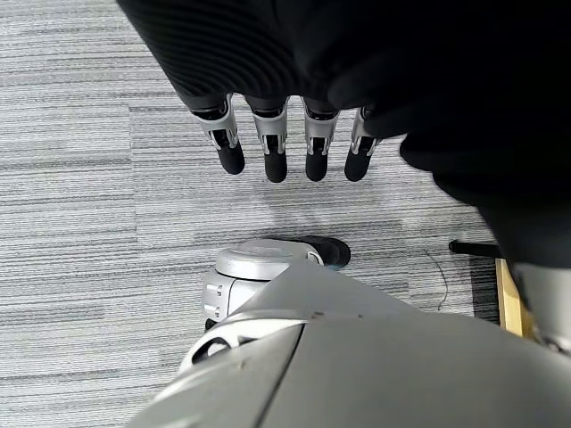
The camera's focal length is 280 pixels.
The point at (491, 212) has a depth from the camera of 2.8 inches.
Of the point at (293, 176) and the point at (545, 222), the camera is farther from the point at (293, 176).
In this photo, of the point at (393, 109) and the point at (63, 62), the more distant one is the point at (63, 62).
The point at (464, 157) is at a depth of 2.5 inches.
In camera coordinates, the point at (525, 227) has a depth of 2.7 inches.
